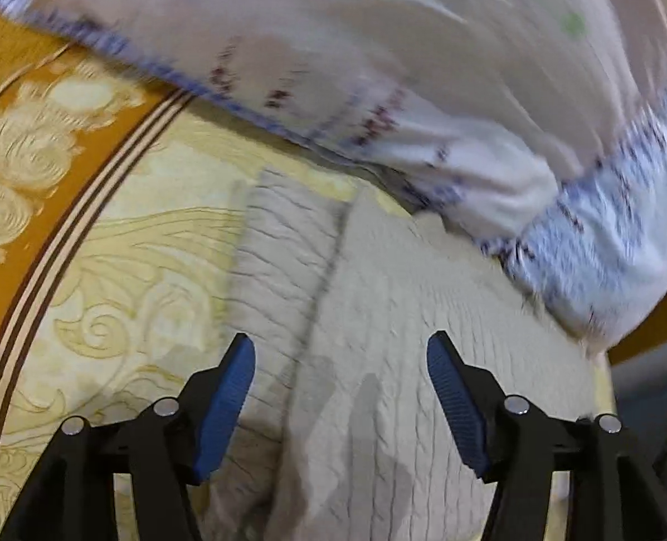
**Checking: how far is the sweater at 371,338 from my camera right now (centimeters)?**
Around 18.7 cm.

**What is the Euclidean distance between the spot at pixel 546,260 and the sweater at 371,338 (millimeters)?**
About 266 mm apart.

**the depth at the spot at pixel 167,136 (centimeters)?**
Close to 17.5 cm.

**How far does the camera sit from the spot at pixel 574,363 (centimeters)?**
I'd estimate 38.5 cm.

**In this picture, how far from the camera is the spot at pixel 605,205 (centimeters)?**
Approximately 29.5 cm.

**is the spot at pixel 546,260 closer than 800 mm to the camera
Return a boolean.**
true

